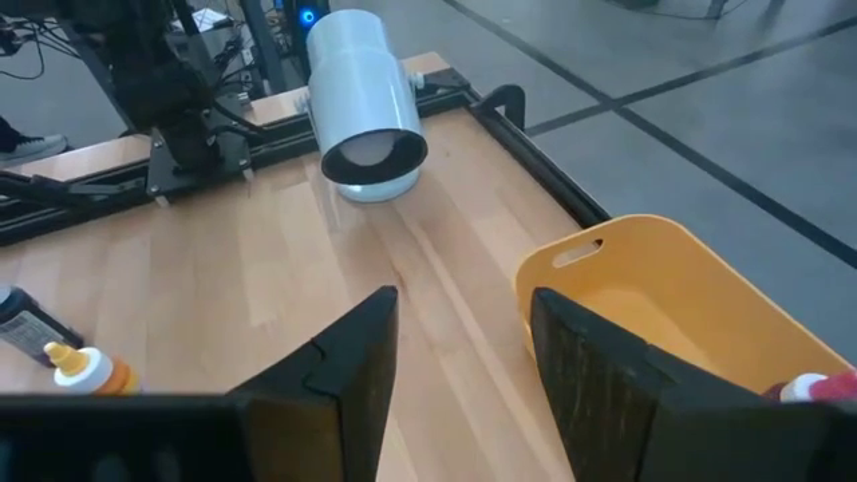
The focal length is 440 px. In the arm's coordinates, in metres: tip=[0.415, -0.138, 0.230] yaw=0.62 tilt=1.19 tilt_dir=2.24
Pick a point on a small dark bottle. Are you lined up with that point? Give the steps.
Small dark bottle: pixel (31, 328)
Where the gripper would land if lowered straight down: below the picture
Gap right in the picture ≈ -0.358 m
Gap up in the picture ≈ 0.142 m
Picture right, in the arm's axes = (cos(yaw), sin(yaw)) = (cos(0.62), sin(0.62)) = (0.814, 0.581)
Picture up, in the arm's axes = (-sin(yaw), cos(yaw)) = (-0.581, 0.814)
Move = gap right × picture right + gap up × picture up = -0.358 × (0.814, 0.581) + 0.142 × (-0.581, 0.814) = (-0.374, -0.092) m
Target = tip + move = (0.415, -0.138) + (-0.374, -0.092) = (0.041, -0.230) m
Length of the move = √((-0.374)² + (-0.092)²) = 0.385 m
Lined up (within 0.02 m)? 0.385 ≥ 0.02, so no
